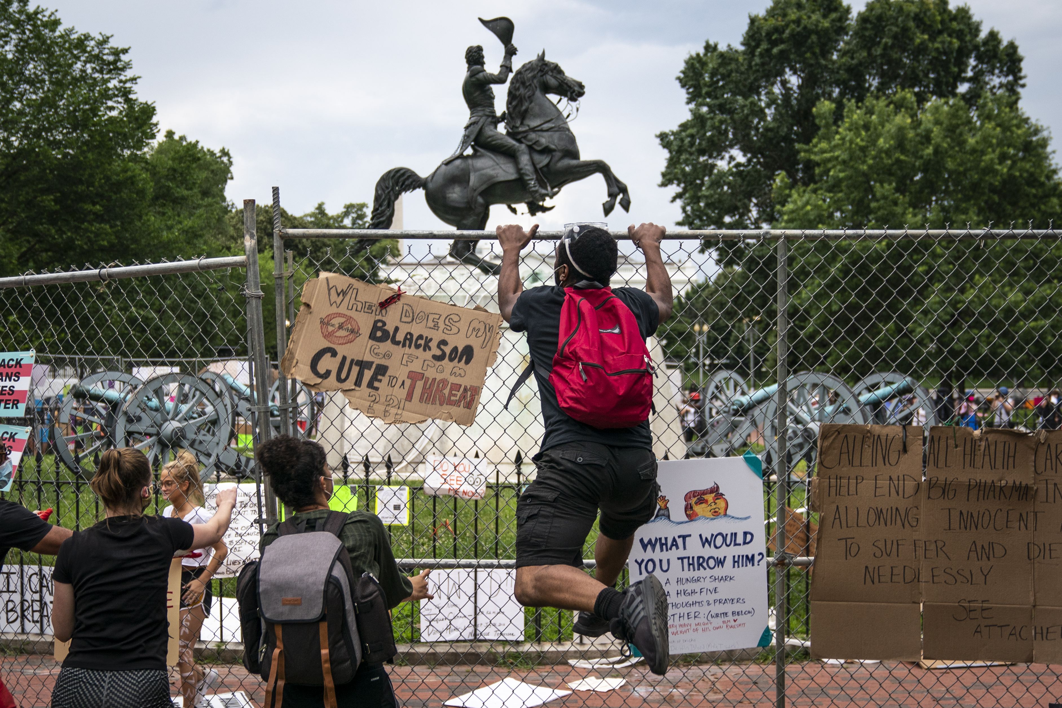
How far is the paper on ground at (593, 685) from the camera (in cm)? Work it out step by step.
Endpoints: (568, 682), (621, 685)
Real size ≈ 30.1 cm
Size in pixels = √((621 − 568)² + (685 − 682)²) = 53 px
Focal length ≈ 850 px
Distance from the camera = focal length × real size ÷ size in pixels = 850 × 30.1 ÷ 53 = 482.7 cm
